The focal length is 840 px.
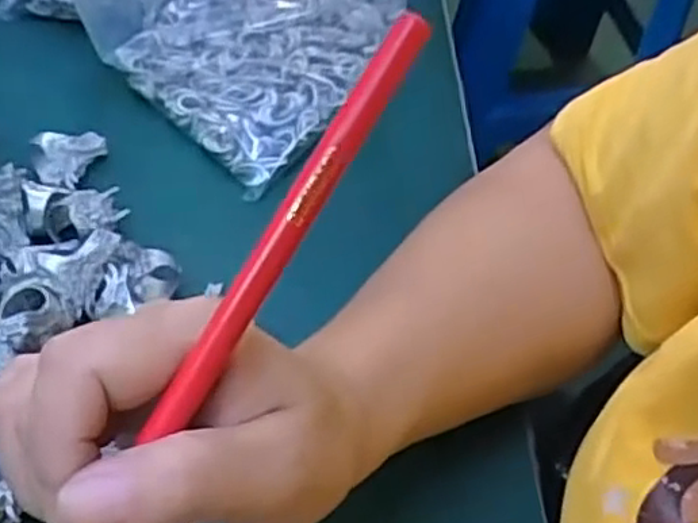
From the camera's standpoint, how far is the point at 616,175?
12.40 inches

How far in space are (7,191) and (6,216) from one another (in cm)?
1.2

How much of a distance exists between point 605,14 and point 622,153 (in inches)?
44.17

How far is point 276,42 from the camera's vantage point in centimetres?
44.1

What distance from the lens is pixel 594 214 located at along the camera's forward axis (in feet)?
1.076

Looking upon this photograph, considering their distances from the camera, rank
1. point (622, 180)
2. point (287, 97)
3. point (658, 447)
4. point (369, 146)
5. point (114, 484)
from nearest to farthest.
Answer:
point (114, 484) < point (658, 447) < point (622, 180) < point (287, 97) < point (369, 146)

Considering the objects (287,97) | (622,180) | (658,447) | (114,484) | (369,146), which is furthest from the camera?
(369,146)

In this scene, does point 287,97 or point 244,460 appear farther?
point 287,97

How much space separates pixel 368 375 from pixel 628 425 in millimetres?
80

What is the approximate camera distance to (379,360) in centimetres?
27.8

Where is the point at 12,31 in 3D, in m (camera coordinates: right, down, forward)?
(-0.196, -0.134, 0.483)

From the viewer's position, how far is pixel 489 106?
1144mm

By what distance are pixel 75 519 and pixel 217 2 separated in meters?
0.340

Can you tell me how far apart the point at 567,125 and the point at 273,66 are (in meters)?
0.160

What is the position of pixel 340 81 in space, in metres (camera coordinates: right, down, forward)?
(-0.005, -0.093, 0.441)

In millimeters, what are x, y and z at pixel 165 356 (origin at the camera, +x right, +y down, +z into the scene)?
(-45, 23, 201)

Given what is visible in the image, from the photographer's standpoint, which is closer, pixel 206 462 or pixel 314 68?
pixel 206 462

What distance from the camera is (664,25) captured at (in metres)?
1.110

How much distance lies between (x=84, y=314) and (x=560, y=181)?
0.203m

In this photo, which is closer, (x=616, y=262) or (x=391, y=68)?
(x=391, y=68)

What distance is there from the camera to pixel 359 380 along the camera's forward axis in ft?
0.886

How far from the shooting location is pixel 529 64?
1349mm

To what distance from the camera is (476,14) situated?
1089mm
